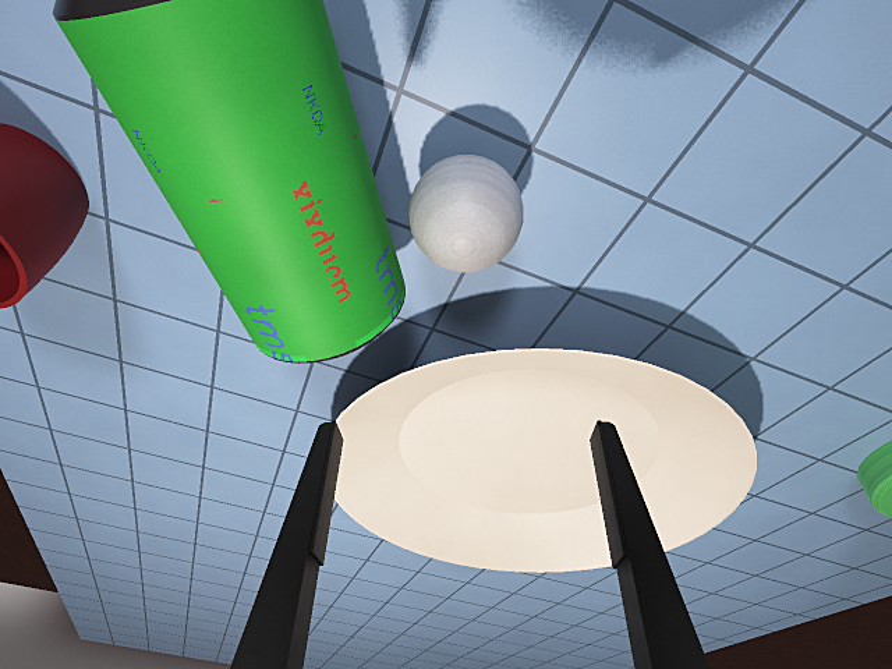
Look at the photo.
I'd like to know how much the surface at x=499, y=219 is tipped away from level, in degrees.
43
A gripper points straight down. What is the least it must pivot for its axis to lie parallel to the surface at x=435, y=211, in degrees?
47
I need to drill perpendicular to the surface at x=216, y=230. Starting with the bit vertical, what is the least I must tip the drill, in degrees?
12
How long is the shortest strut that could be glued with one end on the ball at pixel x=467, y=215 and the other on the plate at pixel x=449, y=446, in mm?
43
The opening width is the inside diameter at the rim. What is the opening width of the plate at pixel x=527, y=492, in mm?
249
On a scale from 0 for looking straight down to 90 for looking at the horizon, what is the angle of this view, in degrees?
45
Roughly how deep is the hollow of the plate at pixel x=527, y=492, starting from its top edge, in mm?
27
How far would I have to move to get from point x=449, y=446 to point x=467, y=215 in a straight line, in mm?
195
